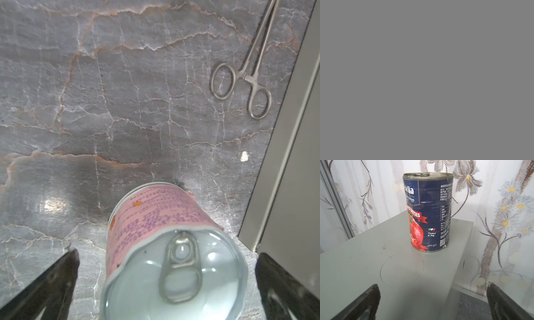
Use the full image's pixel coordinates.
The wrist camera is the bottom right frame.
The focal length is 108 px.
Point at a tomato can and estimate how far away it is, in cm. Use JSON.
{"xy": [428, 212], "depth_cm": 15.0}
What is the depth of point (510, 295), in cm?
44.6
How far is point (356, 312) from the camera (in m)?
0.070
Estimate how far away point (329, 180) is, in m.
0.560
